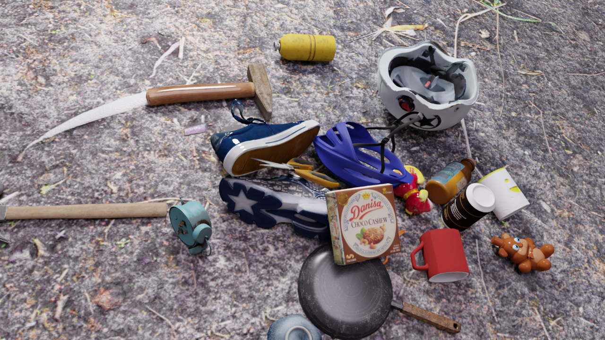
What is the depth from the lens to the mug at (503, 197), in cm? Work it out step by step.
Edges: (490, 172), (514, 213)
Actual size across the line of sight ≈ 11.8 cm
Apparent size = sqrt((514 - 490)^2 + (213 - 172)^2) = 48 px
Focal length ≈ 430 px
Depth = focal length * actual size / apparent size = 430 * 11.8 / 48 = 105.7 cm
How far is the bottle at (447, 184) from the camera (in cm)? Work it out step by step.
Edges: (429, 198), (475, 160)
Actual size across the line of sight ≈ 14.8 cm
Apparent size = sqrt((475 - 429)^2 + (198 - 160)^2) = 60 px
Depth = focal length * actual size / apparent size = 430 * 14.8 / 60 = 106.1 cm
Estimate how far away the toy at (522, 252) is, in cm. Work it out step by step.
Edges: (490, 240), (553, 253)
Actual size across the line of sight ≈ 14.8 cm
Apparent size = sqrt((553 - 490)^2 + (253 - 240)^2) = 64 px
Depth = focal length * actual size / apparent size = 430 * 14.8 / 64 = 99.4 cm
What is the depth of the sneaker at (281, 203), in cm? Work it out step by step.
Edges: (218, 188), (327, 212)
Actual size across the line of sight ≈ 24.0 cm
Apparent size = sqrt((327 - 218)^2 + (212 - 188)^2) = 112 px
Depth = focal length * actual size / apparent size = 430 * 24.0 / 112 = 92.1 cm
